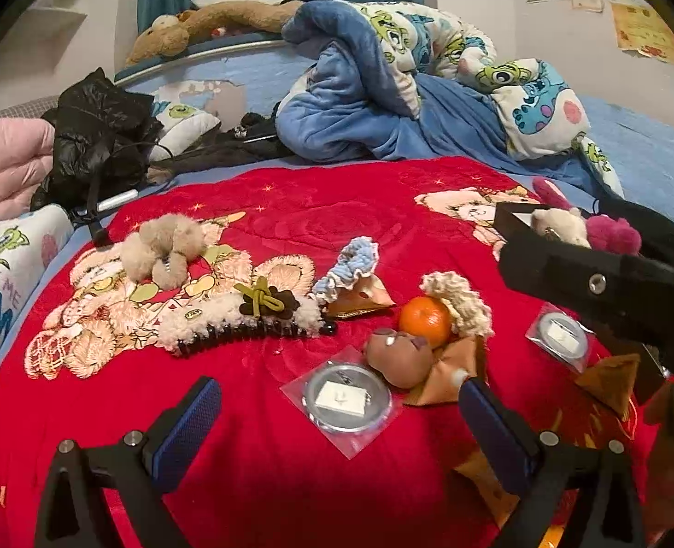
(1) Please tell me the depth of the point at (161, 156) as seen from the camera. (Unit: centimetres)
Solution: 79.4
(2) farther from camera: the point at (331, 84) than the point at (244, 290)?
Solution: yes
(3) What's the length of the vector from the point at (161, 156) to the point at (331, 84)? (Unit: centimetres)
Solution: 62.5
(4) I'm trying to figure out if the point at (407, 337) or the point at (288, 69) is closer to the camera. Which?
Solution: point at (407, 337)
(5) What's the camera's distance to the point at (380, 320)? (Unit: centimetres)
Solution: 21.9
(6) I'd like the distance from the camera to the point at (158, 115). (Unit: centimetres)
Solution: 80.6
